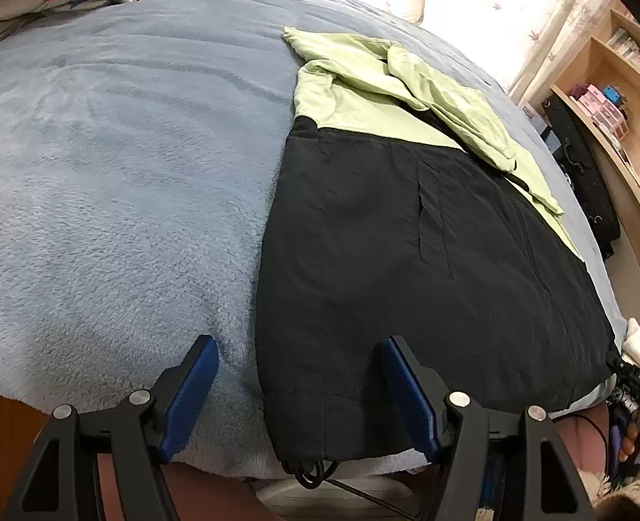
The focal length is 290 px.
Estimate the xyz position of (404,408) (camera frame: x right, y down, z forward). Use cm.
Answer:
(2.9, 4.9, 8.5)

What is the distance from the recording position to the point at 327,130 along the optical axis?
0.210m

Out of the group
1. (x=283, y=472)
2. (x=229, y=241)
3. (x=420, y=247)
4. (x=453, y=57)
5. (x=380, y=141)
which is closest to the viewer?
(x=283, y=472)

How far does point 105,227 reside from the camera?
0.373 ft

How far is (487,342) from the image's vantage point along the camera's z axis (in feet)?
0.519

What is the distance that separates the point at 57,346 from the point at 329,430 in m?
0.116

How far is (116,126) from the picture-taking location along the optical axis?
5.85 inches

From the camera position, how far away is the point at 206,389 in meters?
0.090

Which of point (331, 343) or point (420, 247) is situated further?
point (420, 247)

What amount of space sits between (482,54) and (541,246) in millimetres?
1445

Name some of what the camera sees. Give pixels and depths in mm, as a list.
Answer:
- large jacket [393,254]: 164 mm
- blue fleece blanket [88,182]: 120 mm

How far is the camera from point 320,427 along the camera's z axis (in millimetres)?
98

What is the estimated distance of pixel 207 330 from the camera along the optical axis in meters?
0.113

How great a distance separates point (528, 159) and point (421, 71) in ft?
1.048

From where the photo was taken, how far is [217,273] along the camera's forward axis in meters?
0.127

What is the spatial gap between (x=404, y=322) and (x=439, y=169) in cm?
18.1

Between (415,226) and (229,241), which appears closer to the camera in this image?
(229,241)

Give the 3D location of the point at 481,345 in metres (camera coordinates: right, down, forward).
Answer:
(0.102, 0.052, 0.155)
